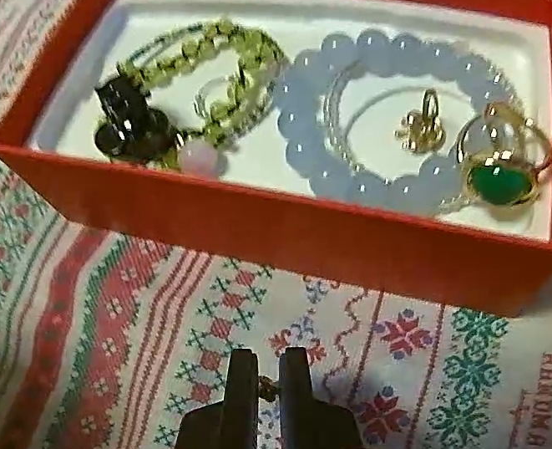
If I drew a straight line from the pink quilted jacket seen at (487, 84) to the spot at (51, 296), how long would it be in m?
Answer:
not in view
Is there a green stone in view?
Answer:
yes
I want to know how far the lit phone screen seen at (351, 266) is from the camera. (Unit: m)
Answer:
no lit phone screen in this image
